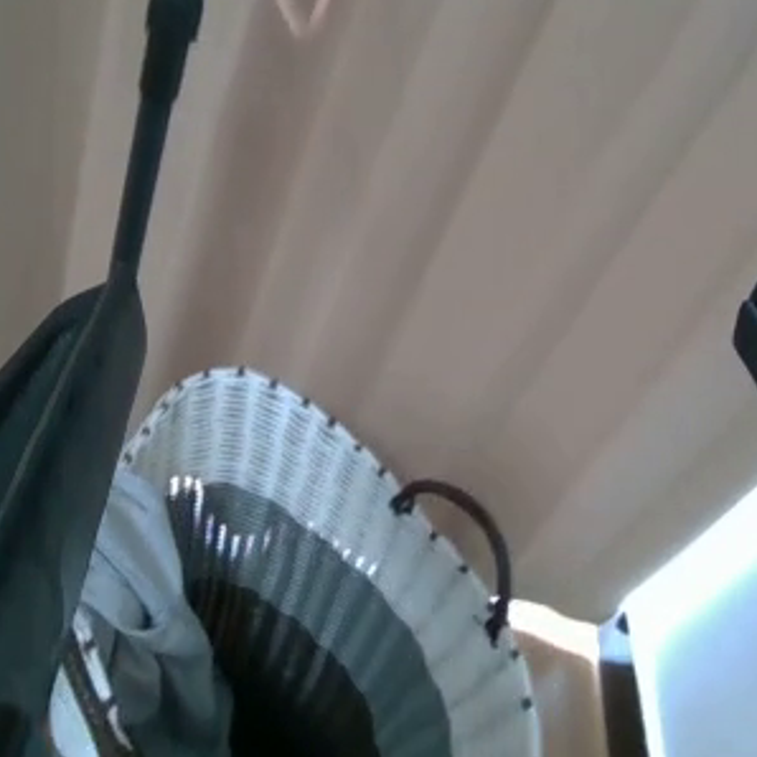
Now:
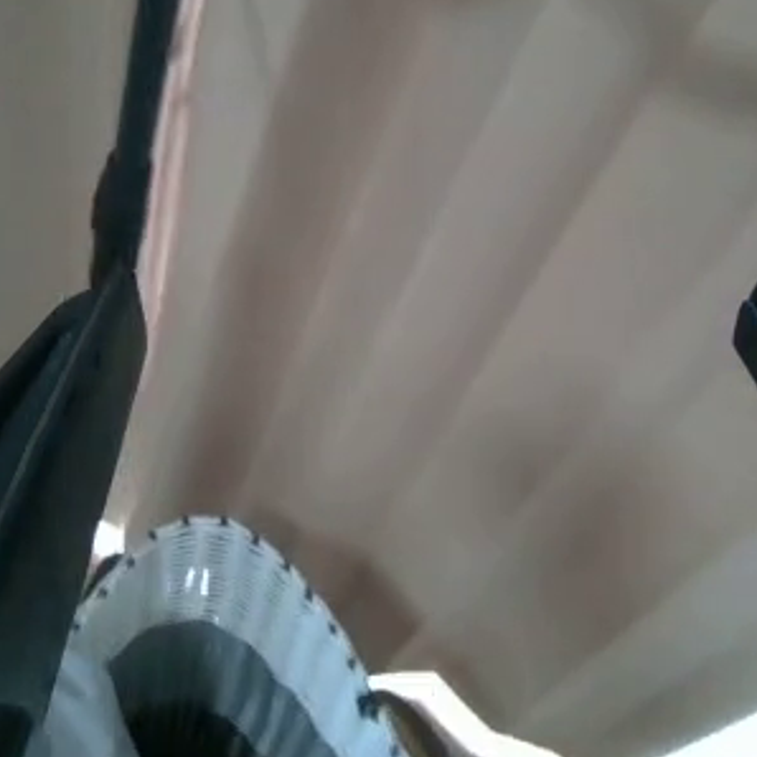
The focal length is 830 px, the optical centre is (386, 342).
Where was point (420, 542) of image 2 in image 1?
[402, 416]
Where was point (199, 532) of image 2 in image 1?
[218, 383]
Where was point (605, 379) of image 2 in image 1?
[566, 210]
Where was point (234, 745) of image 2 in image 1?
[260, 609]
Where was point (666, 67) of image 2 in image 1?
out of view
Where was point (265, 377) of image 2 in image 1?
[253, 251]
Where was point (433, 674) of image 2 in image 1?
hidden
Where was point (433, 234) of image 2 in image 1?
[409, 76]
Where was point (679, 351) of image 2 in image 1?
[629, 172]
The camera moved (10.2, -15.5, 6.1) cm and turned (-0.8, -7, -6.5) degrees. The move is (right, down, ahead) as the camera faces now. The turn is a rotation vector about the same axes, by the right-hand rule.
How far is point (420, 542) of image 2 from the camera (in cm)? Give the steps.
Same point in image 1: (402, 416)
Lens distortion: small
Corrected for the turn = (402, 416) rotated by (0.8, 7, 6.5) degrees = (496, 412)
Disparity in y = 412 − 542 = -130 px
Pixels from centre = 412 − 342 = 70 px
Depth = (focal length × move down − pixels from centre × move ahead) ÷ disparity = (830 × (-15.5) − 70 × 6.1) ÷ (-130) = (-12865 − 427) ÷ (-130) = -13292 ÷ (-130) = 102.2 cm
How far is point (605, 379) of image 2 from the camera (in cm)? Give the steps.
Same point in image 1: (566, 210)
Lens distortion: small
Corrected for the turn = (566, 210) rotated by (0.8, 7, 6.5) degrees = (691, 221)
Disparity in y = 221 − 379 = -158 px
Pixels from centre = 221 − 342 = -121 px
Depth = (focal length × move down − pixels from centre × move ahead) ÷ disparity = (830 × (-15.5) − (-121) × 6.1) ÷ (-158) = (-12865 − (-738.1)) ÷ (-158) = -12126.9 ÷ (-158) = 76.8 cm
